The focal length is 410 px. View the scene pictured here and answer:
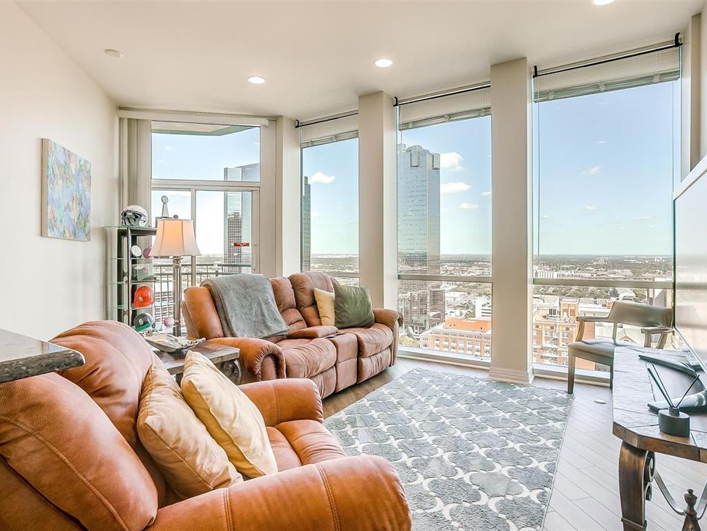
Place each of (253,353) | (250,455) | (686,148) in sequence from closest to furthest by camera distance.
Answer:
(250,455) < (253,353) < (686,148)

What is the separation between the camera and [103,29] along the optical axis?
322 centimetres

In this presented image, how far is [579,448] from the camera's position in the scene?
2.36 m

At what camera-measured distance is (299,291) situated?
3.95 m

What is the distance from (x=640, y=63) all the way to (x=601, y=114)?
459mm

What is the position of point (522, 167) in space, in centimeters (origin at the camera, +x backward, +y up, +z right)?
(-369, 88, 152)

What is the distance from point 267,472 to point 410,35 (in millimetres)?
3312

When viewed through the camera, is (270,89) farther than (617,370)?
Yes

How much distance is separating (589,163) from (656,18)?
44.2 inches

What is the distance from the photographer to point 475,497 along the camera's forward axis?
1864 millimetres

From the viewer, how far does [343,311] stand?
386 cm

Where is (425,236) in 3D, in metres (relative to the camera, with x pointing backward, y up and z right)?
(-4.58, 0.33, 0.81)

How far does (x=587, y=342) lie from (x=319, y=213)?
3.35 metres

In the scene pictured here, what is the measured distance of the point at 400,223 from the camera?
473cm

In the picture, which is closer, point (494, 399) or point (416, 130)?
point (494, 399)

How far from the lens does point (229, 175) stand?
209 inches

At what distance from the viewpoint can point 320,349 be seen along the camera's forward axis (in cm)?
306

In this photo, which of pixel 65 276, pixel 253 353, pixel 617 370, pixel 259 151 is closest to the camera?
pixel 617 370

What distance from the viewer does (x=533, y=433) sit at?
256cm

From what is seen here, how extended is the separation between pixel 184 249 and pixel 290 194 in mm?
2139

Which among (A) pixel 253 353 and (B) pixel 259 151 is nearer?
(A) pixel 253 353

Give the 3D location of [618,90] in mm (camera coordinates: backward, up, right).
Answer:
(-3574, 1527, 2318)

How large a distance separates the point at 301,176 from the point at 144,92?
201cm
